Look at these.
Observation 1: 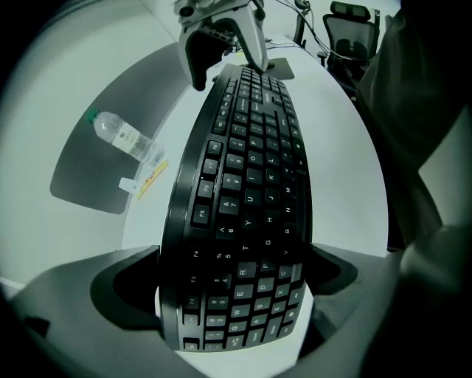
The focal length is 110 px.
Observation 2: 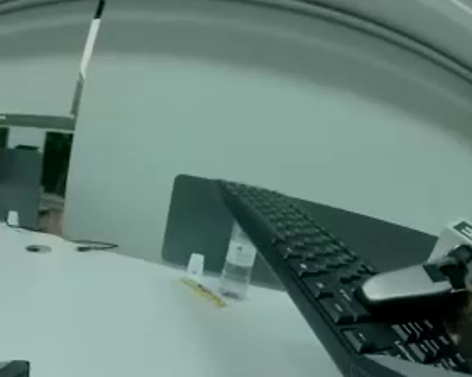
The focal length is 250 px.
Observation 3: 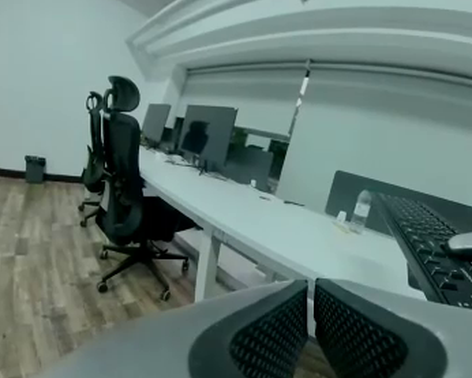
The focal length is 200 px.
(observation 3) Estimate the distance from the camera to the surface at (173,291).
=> 54.1in
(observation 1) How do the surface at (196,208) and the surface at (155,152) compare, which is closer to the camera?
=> the surface at (196,208)
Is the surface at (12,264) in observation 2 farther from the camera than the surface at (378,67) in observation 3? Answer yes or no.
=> no
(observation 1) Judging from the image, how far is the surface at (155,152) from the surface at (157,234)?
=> 8.3in
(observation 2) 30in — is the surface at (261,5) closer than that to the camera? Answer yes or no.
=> no
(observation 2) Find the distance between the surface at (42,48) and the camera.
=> 36.3in
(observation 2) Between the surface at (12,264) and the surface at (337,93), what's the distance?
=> 44.4in
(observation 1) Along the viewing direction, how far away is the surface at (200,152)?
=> 4.1in
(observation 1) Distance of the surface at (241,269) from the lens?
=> 3.6in
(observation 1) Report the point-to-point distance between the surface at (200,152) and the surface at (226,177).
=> 1.4in
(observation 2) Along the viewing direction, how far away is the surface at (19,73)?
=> 36.1in
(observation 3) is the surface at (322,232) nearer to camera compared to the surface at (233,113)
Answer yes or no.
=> yes
